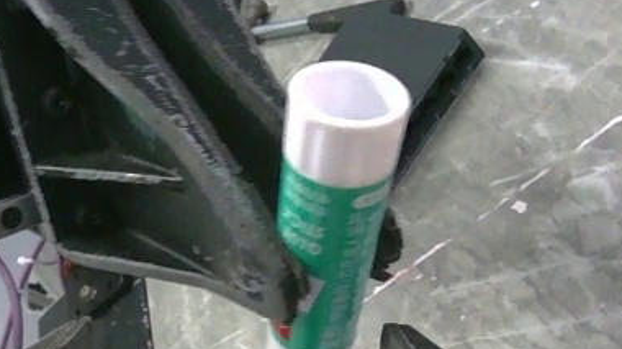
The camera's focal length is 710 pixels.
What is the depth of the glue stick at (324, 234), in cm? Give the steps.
Physical size ≈ 1.8 cm
Endpoints: (279, 230), (379, 240)
Size in the image = √((379 - 279)² + (240 - 230)²) = 100 px
Depth = focal length × physical size / size in the image = 710 × 1.8 / 100 = 12.8 cm
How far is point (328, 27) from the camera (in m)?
0.505
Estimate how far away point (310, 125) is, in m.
0.110
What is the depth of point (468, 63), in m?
0.398
